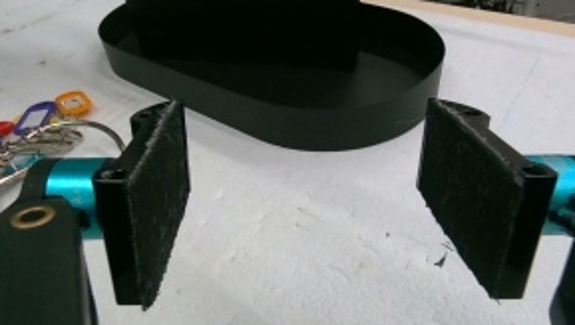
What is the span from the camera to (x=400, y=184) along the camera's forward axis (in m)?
0.231

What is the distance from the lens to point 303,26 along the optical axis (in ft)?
1.026

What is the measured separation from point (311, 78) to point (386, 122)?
9.3 cm

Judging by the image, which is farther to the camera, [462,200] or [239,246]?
[239,246]

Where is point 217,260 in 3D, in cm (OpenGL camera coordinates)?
(-3.2, -4.5, -20.1)

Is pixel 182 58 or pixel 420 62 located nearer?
pixel 420 62

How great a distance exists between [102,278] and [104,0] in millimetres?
418

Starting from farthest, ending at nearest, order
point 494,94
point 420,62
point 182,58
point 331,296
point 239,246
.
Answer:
1. point 182,58
2. point 420,62
3. point 494,94
4. point 239,246
5. point 331,296

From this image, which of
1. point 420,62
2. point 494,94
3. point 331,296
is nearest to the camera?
point 331,296

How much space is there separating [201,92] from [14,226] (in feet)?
0.719

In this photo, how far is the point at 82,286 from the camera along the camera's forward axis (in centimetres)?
5.9

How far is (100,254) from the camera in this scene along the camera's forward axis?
0.208 metres

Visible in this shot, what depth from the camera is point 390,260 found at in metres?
0.194

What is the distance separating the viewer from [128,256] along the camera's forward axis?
7.9 cm

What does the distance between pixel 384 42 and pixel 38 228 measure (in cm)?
32.0

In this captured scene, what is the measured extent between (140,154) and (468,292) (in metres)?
0.150

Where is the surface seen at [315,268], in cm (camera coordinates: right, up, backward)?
(1.2, -4.7, -19.4)

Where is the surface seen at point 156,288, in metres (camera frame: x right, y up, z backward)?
(-0.027, -0.026, -0.089)

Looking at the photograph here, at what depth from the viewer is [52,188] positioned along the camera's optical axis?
8.1 cm

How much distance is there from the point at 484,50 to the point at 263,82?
0.172 metres

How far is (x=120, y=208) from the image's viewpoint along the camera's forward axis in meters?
0.076

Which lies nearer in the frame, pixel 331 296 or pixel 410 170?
pixel 331 296

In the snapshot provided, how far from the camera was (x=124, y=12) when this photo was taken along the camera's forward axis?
393 mm
